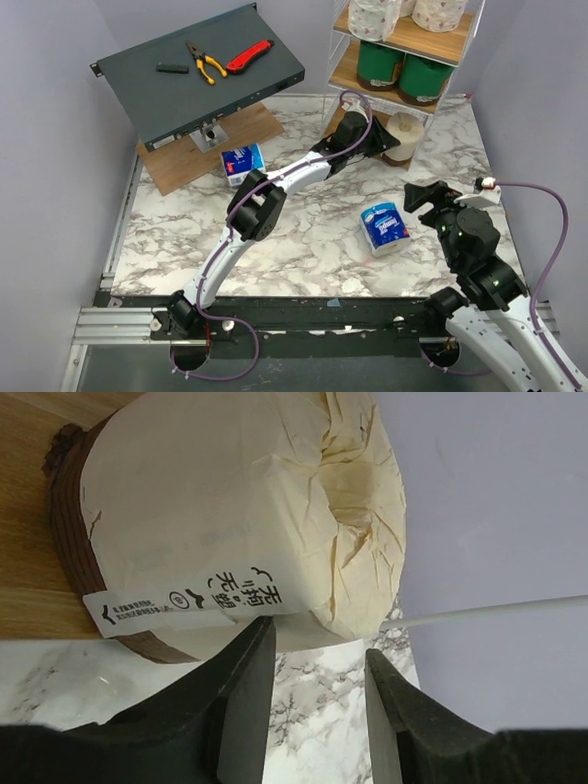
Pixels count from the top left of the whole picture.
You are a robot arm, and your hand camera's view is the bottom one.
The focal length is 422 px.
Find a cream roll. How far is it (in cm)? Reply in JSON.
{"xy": [241, 502], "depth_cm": 11.7}
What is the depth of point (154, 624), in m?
0.16
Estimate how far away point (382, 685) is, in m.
0.10
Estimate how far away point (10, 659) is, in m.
0.16
